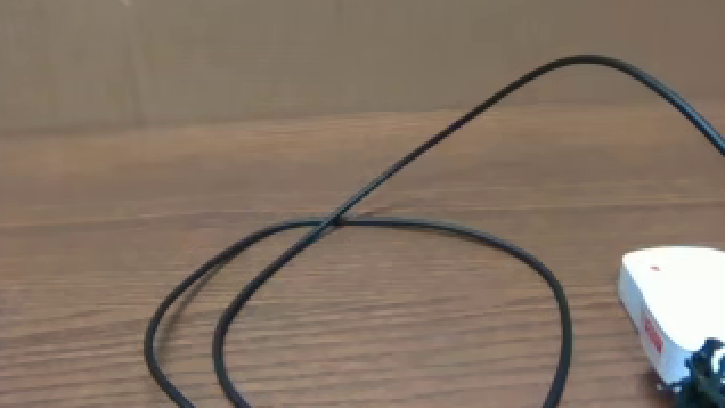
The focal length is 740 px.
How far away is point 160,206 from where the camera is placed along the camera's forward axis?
0.53 meters

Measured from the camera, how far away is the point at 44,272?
1.515 feet

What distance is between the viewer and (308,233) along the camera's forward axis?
1.556ft

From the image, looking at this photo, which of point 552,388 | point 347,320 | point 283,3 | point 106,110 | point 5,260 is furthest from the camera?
point 106,110

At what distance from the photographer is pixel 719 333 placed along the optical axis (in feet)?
1.00

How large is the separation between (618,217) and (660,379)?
0.14m

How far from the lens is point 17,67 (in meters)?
0.62

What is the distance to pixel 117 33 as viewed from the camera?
610 mm

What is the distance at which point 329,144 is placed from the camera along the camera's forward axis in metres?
0.59

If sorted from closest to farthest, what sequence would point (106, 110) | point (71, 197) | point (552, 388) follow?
point (552, 388) → point (71, 197) → point (106, 110)

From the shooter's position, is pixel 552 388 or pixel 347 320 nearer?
pixel 552 388

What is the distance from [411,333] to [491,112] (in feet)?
0.93

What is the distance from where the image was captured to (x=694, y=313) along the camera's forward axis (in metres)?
0.32

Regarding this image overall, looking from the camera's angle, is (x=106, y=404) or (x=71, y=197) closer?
(x=106, y=404)

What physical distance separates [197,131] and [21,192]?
0.15m

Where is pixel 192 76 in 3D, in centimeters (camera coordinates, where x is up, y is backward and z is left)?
(11.1, -62.8, 14.8)

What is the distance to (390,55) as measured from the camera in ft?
2.03

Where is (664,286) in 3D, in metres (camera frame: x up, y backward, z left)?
(-0.034, -0.330, -0.129)

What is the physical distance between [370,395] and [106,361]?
0.14m

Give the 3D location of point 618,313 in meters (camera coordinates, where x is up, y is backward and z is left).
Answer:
(-0.056, -0.401, -0.133)

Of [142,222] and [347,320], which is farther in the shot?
[142,222]

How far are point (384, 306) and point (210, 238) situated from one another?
5.36 inches

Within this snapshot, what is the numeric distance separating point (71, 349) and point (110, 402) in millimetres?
52
